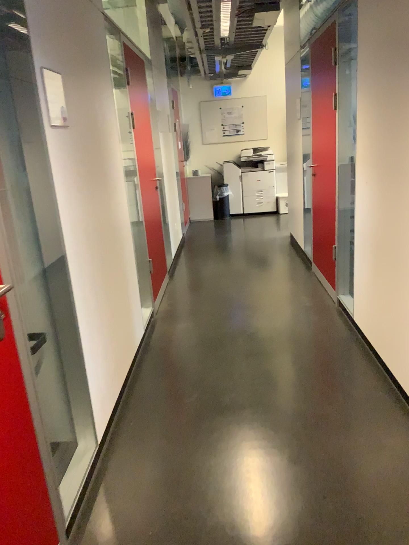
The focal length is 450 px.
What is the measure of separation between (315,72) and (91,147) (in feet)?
7.78

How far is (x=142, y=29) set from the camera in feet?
13.7

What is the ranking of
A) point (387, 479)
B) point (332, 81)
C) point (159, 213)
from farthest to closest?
point (159, 213)
point (332, 81)
point (387, 479)

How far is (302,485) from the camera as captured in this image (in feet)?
6.09

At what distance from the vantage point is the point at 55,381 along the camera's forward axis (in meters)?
2.10

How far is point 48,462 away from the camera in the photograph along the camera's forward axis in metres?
1.68

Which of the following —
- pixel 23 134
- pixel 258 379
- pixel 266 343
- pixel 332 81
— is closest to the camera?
pixel 23 134

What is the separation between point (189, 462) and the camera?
2045mm

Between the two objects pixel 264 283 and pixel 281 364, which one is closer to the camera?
pixel 281 364

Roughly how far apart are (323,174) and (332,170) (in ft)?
0.97

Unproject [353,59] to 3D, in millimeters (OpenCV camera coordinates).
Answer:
(940, -1297, 2838)

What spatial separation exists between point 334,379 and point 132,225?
1.85 m

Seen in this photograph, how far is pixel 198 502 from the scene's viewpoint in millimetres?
1814

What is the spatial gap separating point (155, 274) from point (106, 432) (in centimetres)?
184

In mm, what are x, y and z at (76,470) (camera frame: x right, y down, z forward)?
(-549, 882, 1958)

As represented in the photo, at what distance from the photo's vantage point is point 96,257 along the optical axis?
229 cm

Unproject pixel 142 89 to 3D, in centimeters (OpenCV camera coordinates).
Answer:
(-54, -158, 404)

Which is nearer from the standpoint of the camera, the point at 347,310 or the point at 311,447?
the point at 311,447

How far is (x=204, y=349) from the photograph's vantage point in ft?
10.3

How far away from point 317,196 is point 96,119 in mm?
2289

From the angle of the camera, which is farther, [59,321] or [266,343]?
[266,343]

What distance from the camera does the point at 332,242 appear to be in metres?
3.65

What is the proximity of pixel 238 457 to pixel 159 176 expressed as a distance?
9.85 ft
